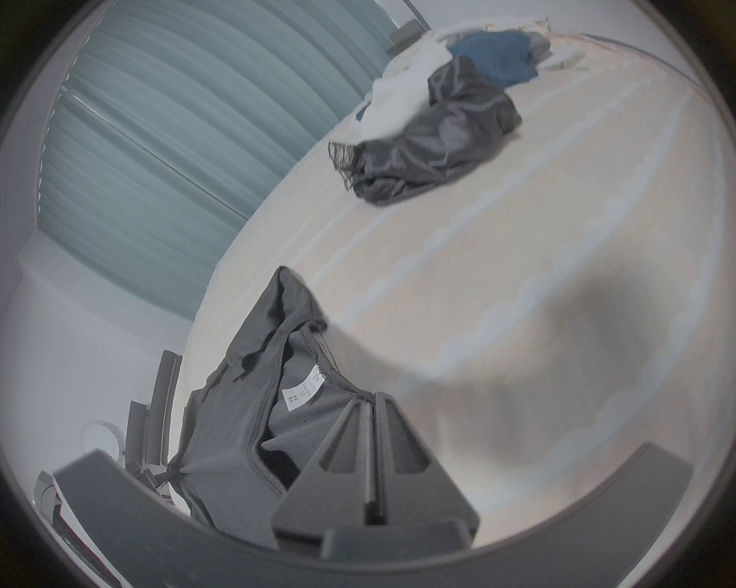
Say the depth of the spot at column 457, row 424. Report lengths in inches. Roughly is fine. around 3 inches
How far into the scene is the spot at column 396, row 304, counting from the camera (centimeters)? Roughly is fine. around 14 centimeters
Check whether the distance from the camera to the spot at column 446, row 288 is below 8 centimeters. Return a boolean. false
